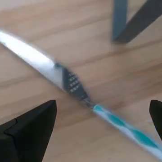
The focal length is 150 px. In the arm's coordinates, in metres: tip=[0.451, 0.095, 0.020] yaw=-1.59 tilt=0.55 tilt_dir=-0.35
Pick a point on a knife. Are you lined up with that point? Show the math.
Knife: pixel (76, 88)
Spot straight below the gripper: (98, 107)
Offset right in the image ≈ -0.019 m
Offset up in the image ≈ 0.018 m
Image right, in the arm's axes = (cos(yaw), sin(yaw)) = (cos(-1.59), sin(-1.59)) = (-0.019, -1.000)
Image up, in the arm's axes = (-sin(yaw), cos(yaw)) = (1.000, -0.019)
Move = offset right * image right + offset up * image up = -0.019 * (-0.019, -1.000) + 0.018 * (1.000, -0.019) = (0.018, 0.019) m
Target = tip + move = (0.451, 0.095) + (0.018, 0.019) = (0.469, 0.114) m
Distance to move = sqrt(0.018^2 + 0.019^2) = 0.026 m
Lined up (within 0.02 m)? 0.026 >= 0.02, so no
